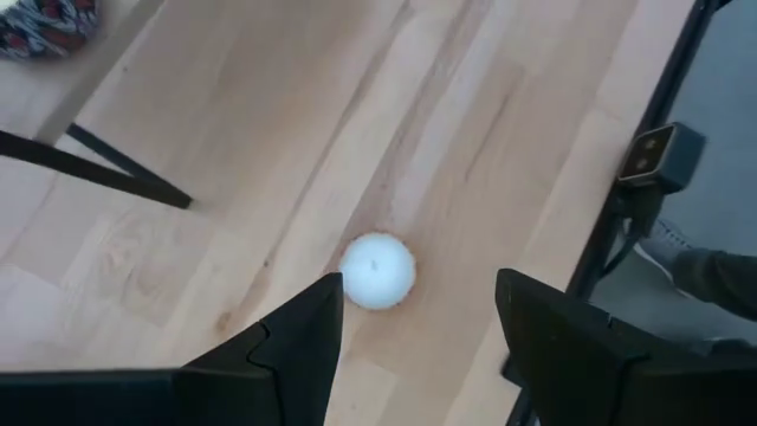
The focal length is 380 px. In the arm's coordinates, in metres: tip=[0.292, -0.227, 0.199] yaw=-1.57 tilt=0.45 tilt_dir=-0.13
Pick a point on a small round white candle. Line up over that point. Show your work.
Small round white candle: at (379, 271)
Where the gripper would land: (381, 265)
Gap right in the image ≈ -0.002 m
Gap up in the image ≈ -0.004 m
Image right, in the arm's axes = (cos(yaw), sin(yaw)) = (cos(-1.57), sin(-1.57)) = (0.001, -1.000)
Image up, in the arm's axes = (-sin(yaw), cos(yaw)) = (1.000, 0.001)
Move = gap right × image right + gap up × image up = -0.002 × (0.001, -1.000) + (-0.004) × (1.000, 0.001) = (-0.004, 0.002) m
New position = tip + move = (0.292, -0.227) + (-0.004, 0.002) = (0.288, -0.225) m
Distance to move = √((-0.004)² + 0.002²) = 0.004 m
Lined up before moving (within 0.02 m)? 0.004 < 0.02, so yes
